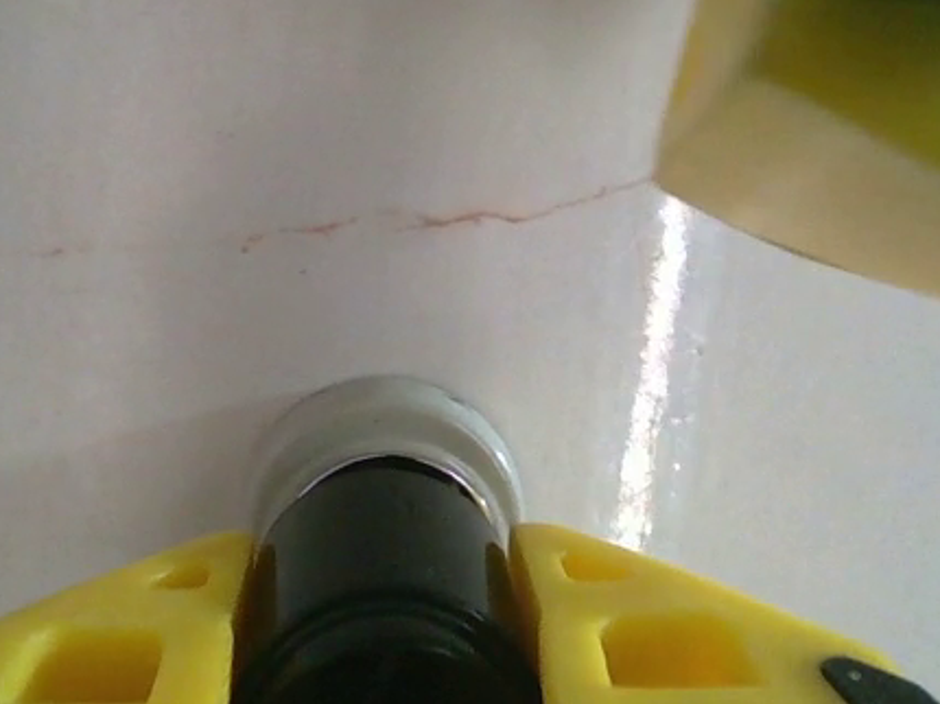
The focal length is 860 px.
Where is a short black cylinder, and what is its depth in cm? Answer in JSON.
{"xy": [383, 663], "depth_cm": 6.7}
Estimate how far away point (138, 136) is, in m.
0.109
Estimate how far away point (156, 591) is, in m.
0.076
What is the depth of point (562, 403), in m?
0.117
